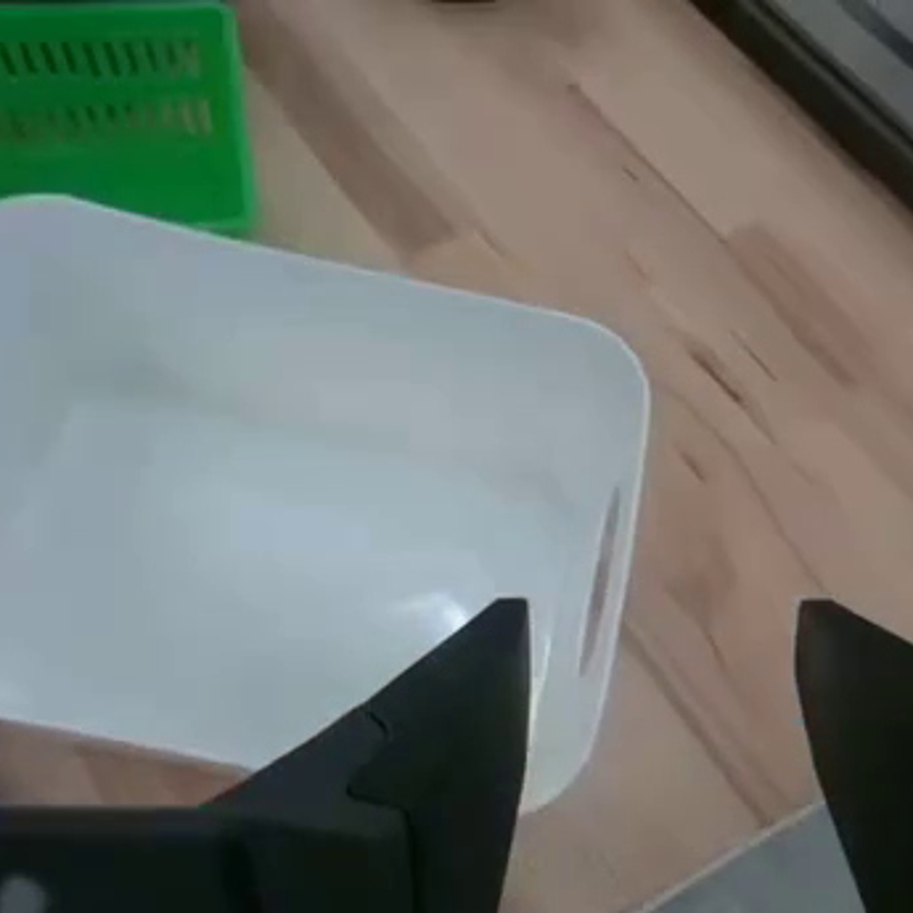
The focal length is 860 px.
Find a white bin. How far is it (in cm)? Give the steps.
Position in the image: (398, 318)
Opposite edges: (146, 747), (239, 245)
Apparent size = √((239 − 146)² + (747 − 245)²) = 511 px
Physical size ≈ 14.7 cm
Distance = focal length × physical size / apparent size = 860 × 14.7 / 511 = 24.7 cm
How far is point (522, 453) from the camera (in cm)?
28.5
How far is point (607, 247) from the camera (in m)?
0.361
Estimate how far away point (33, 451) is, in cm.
27.9
